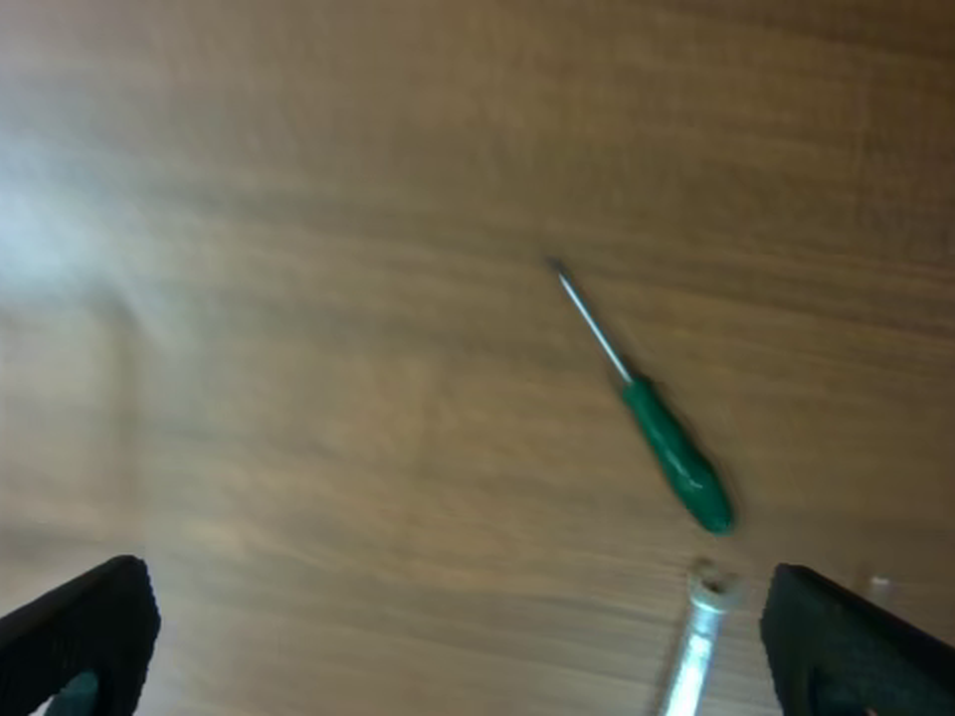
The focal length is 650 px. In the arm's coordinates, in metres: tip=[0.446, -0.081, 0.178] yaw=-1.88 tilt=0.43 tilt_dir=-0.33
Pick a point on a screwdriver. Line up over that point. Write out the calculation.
Screwdriver: pixel (687, 468)
Spot straight below the gripper: (455, 436)
Gap right in the picture ≈ 0.097 m
Gap up in the picture ≈ -0.011 m
Picture right, in the arm's axes = (cos(yaw), sin(yaw)) = (cos(-1.88), sin(-1.88)) = (-0.304, -0.953)
Picture up, in the arm's axes = (-sin(yaw), cos(yaw)) = (0.953, -0.304)
Move = gap right * picture right + gap up * picture up = 0.097 * (-0.304, -0.953) + (-0.011) * (0.953, -0.304) = (-0.040, -0.089) m
Target = tip + move = (0.446, -0.081) + (-0.040, -0.089) = (0.406, -0.170) m
Distance to move = sqrt((-0.040)^2 + (-0.089)^2) = 0.098 m
Lined up before moving (within 0.02 m)? 0.098 >= 0.02, so no
